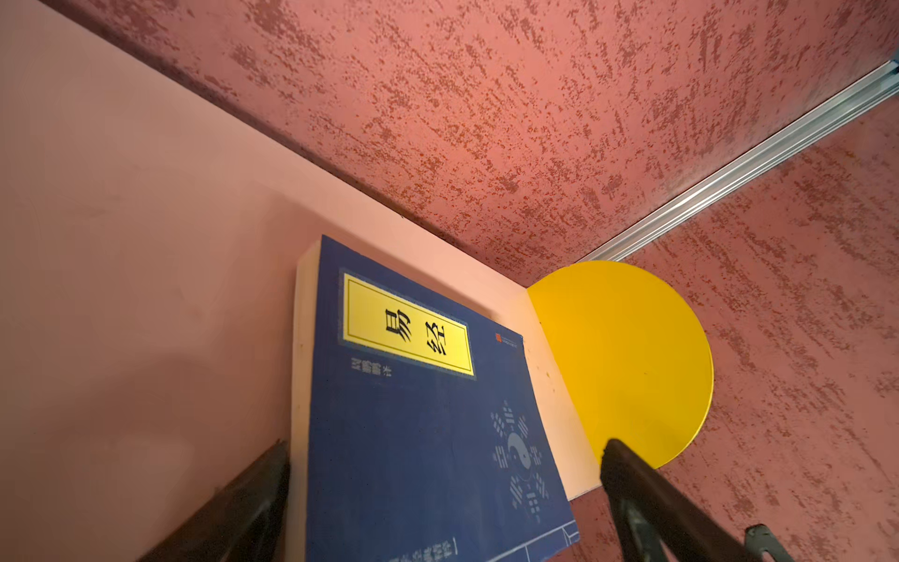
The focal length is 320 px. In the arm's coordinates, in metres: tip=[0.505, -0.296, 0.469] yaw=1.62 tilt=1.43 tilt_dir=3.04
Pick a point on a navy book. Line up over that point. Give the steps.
Navy book: pixel (426, 475)
Spot straight below the gripper: (382, 487)
Offset right in the picture ≈ 0.022 m
Offset up in the picture ≈ 0.010 m
Picture right, in the arm's axes = (cos(yaw), sin(yaw)) = (cos(1.62), sin(1.62)) = (-0.049, 0.999)
Picture up, in the arm's axes = (-sin(yaw), cos(yaw)) = (-0.999, -0.049)
Move = offset right × picture right + offset up × picture up = 0.022 × (-0.049, 0.999) + 0.010 × (-0.999, -0.049) = (-0.011, 0.021) m
New position = tip + move = (0.505, -0.296) + (-0.011, 0.021) = (0.494, -0.275) m
Distance to move = √((-0.011)² + 0.021²) = 0.024 m
Lined up to begin with (within 0.02 m)? 0.024 ≥ 0.02, so no
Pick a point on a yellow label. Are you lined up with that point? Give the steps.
Yellow label: pixel (388, 324)
Spot straight below the gripper: (382, 487)
Offset right in the picture ≈ -0.012 m
Offset up in the picture ≈ 0.060 m
Picture right, in the arm's axes = (cos(yaw), sin(yaw)) = (cos(1.62), sin(1.62)) = (-0.049, 0.999)
Picture up, in the arm's axes = (-sin(yaw), cos(yaw)) = (-0.999, -0.049)
Move = offset right × picture right + offset up × picture up = -0.012 × (-0.049, 0.999) + 0.060 × (-0.999, -0.049) = (-0.059, -0.015) m
New position = tip + move = (0.505, -0.296) + (-0.059, -0.015) = (0.446, -0.311) m
Distance to move = √((-0.059)² + (-0.015)²) = 0.061 m
Lined up (within 0.02 m)? 0.061 ≥ 0.02, so no
